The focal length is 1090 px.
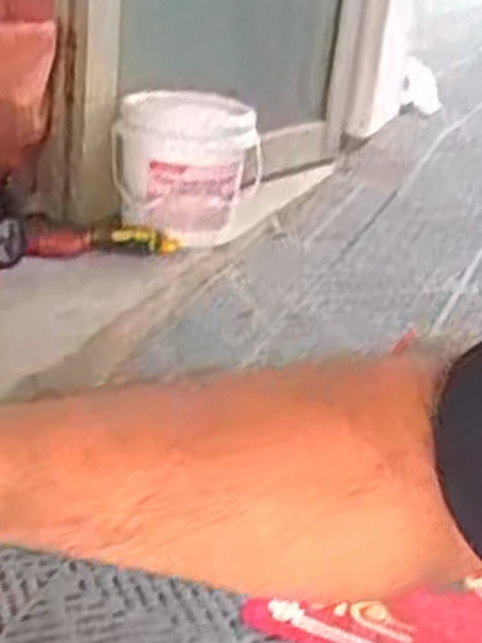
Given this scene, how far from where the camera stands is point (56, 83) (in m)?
1.54

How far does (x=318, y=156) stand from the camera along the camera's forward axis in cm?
203.1

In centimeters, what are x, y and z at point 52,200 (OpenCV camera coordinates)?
(-27.5, -17.4, 161.1)

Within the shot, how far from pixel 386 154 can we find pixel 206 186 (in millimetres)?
685

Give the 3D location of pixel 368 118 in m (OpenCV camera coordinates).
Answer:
(0.236, -0.374, 2.166)

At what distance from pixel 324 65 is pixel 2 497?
1757 millimetres

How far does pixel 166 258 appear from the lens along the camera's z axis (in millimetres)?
1560

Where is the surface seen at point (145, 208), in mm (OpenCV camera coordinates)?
(-133, -154, 1532)

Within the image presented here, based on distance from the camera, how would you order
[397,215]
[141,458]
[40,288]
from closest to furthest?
[141,458]
[40,288]
[397,215]

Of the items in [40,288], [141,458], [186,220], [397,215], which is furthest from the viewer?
[397,215]

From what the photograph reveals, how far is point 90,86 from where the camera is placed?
1.61 metres

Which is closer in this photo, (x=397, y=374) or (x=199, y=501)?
(x=199, y=501)

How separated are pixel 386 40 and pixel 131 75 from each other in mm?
690

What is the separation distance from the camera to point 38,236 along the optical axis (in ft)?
5.12

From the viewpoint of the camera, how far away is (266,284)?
5.485 feet

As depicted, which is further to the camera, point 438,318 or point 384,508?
point 438,318

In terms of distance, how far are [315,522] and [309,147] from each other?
163.5 cm

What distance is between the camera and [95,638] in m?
0.92

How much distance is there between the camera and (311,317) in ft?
5.16

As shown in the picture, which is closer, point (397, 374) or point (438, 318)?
point (397, 374)

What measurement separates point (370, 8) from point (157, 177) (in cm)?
81.2

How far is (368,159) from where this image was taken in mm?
2115

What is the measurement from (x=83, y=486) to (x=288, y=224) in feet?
4.70
